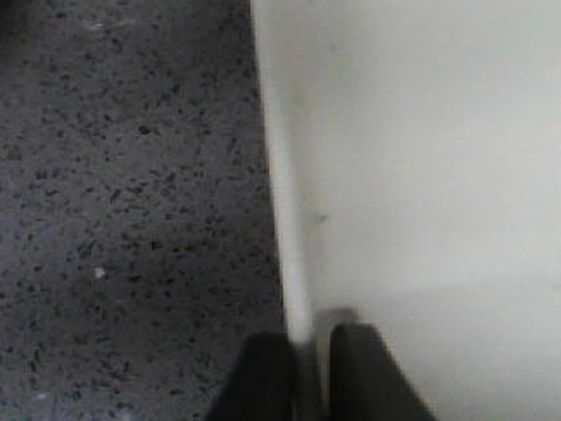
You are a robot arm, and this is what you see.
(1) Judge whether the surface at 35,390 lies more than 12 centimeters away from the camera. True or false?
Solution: true
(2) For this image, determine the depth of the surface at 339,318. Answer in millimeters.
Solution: I'd estimate 134 millimeters.
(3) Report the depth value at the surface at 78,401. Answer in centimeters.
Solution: 24.5 centimeters, roughly.
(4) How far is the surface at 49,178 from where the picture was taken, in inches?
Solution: Looks like 9.8 inches.
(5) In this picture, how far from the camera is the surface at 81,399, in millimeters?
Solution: The depth is 245 millimeters.
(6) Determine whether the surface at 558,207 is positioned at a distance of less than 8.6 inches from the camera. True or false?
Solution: true
